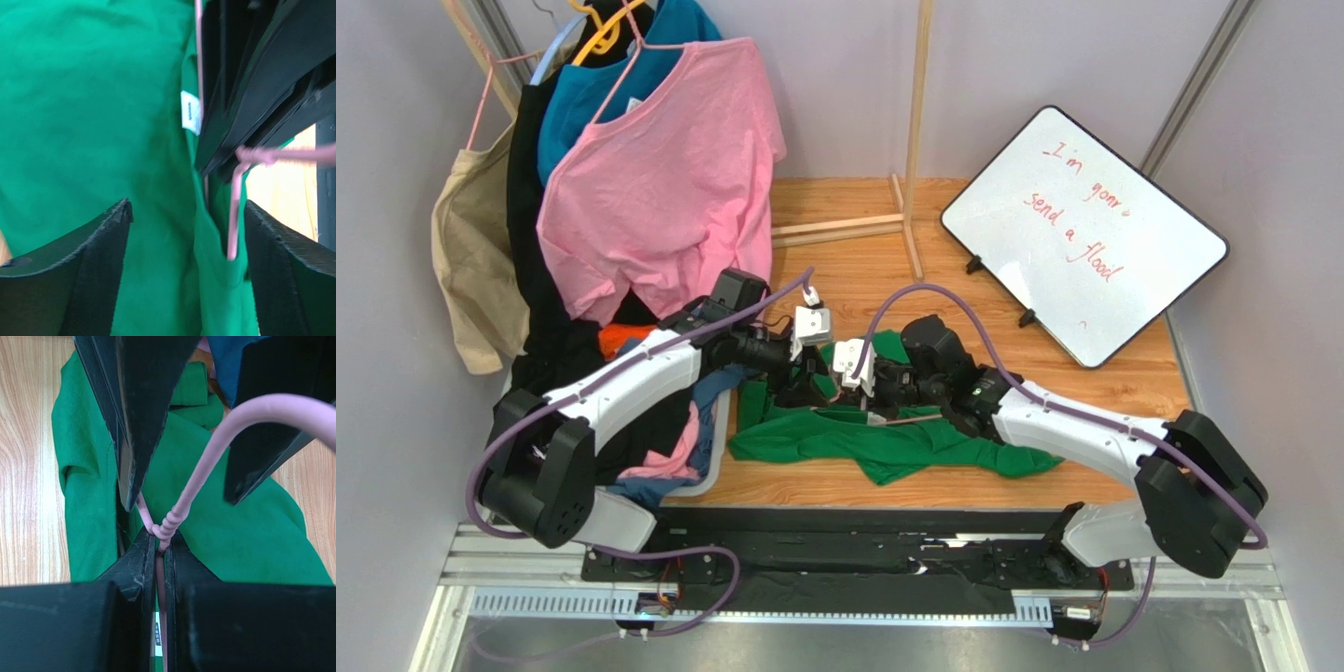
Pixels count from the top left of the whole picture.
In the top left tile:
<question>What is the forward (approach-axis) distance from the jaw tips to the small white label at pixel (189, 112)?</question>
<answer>About 4 inches</answer>
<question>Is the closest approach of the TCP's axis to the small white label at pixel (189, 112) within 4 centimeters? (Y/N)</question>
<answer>Y</answer>
